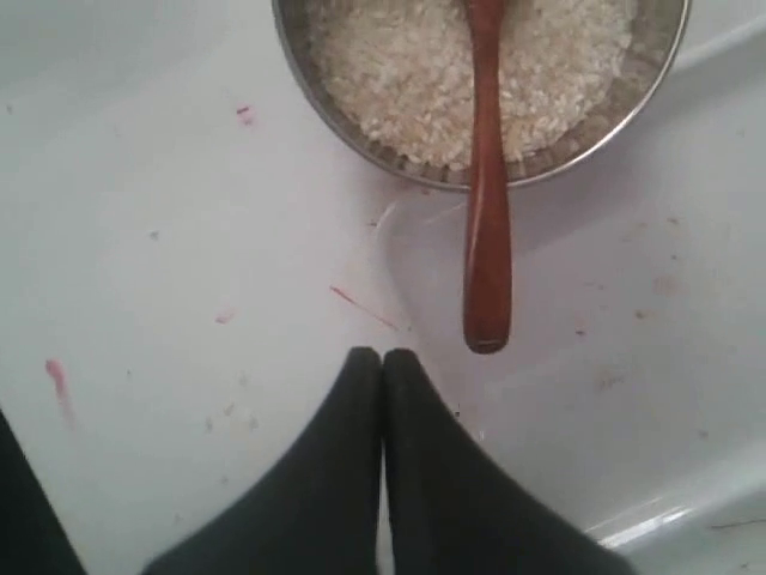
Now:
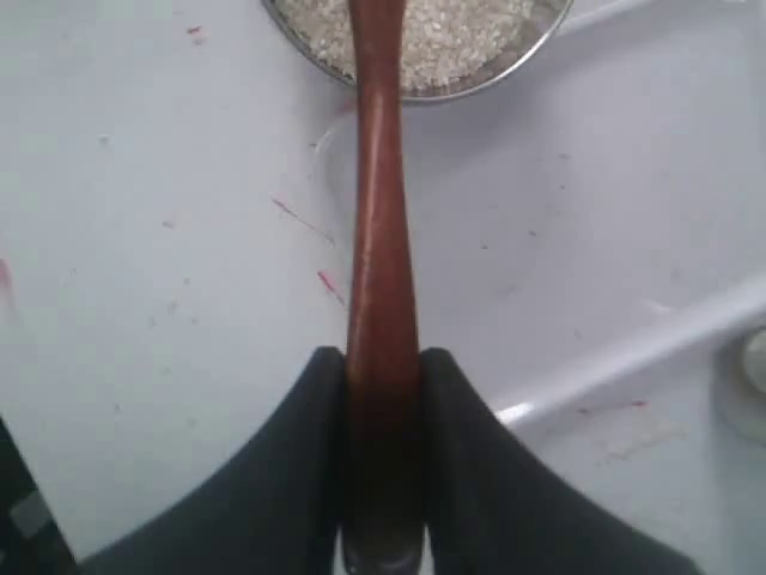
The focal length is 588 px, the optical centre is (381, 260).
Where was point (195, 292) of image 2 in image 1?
[251, 392]
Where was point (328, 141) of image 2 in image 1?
[390, 220]
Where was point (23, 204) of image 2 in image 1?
[77, 305]
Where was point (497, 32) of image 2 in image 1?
[580, 96]
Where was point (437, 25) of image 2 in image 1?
[507, 94]
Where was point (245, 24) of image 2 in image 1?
[297, 100]
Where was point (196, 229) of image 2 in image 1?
[251, 323]
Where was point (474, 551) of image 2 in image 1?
on the gripper
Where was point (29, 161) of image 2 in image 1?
[82, 260]
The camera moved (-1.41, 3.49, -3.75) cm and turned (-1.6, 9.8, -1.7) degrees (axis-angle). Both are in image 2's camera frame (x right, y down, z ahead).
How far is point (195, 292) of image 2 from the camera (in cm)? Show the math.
Same point in image 1: (251, 392)
Lens distortion: small
With the camera's turn undone = (251, 392) rotated by (1.6, -9.8, 1.7) degrees = (137, 376)
Shift in y = 376 - 292 = 84 px
Pixels from centre = 376 - 260 = 116 px
Depth = (focal length × move down - pixels from centre × move ahead) / shift = (588 × 3.49 - 116 × (-3.75)) / 84 = (2052.12 - (-435)) / 84 = 2487.12 / 84 = 29.6 cm
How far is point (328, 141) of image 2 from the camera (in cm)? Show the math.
Same point in image 1: (390, 220)
Lens distortion: small
With the camera's turn undone = (390, 220) rotated by (1.6, -9.8, 1.7) degrees = (290, 202)
Shift in y = 202 - 141 = 61 px
Pixels from centre = 202 - 260 = -58 px
Depth = (focal length × move down - pixels from centre × move ahead) / shift = (588 × 3.49 - (-58) × (-3.75)) / 61 = (2052.12 - 217.5) / 61 = 1834.62 / 61 = 30.1 cm
